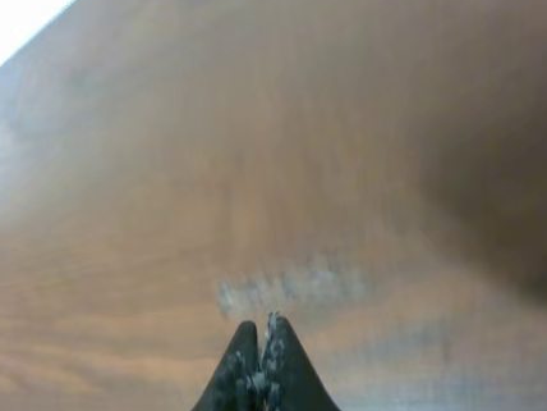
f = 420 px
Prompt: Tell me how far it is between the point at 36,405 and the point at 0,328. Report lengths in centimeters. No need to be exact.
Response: 8 cm.

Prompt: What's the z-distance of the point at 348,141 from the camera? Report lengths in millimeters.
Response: 185 mm.

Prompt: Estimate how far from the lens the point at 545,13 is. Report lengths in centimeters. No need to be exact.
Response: 15 cm.

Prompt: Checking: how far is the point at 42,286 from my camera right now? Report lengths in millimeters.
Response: 298 mm.

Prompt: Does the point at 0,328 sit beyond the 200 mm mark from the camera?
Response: Yes.

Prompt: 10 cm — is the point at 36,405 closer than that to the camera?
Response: No.

